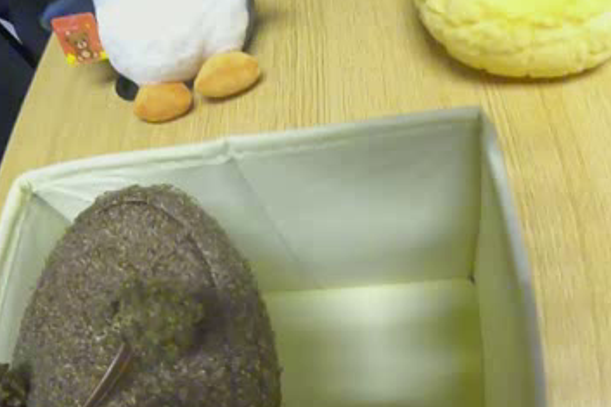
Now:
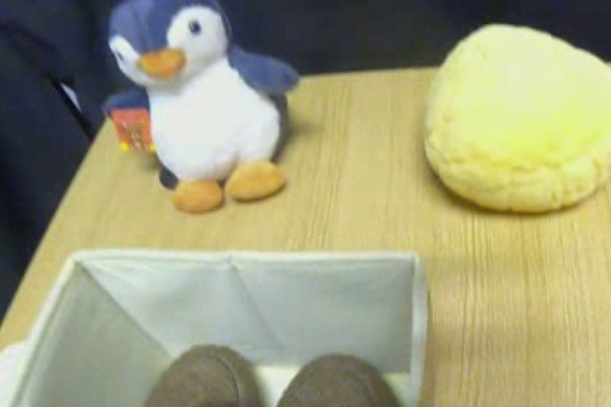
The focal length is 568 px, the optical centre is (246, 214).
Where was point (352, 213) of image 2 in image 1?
[345, 99]
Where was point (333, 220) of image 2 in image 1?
[324, 109]
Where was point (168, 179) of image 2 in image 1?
[126, 88]
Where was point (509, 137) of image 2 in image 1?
out of view
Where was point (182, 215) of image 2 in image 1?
[147, 127]
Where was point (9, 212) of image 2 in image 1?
out of view
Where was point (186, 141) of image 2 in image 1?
[141, 39]
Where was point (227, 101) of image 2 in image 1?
out of view
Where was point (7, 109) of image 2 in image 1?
out of view
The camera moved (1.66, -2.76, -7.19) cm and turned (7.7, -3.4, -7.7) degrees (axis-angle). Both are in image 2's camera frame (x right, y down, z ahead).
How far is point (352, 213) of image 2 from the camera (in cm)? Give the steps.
Same point in image 1: (345, 99)
Lens distortion: too large to triangulate
Depth by eye: about 49.9 cm
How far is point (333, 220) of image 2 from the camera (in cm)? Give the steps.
Same point in image 1: (324, 109)
Lens distortion: too large to triangulate
Depth by eye: about 50.1 cm
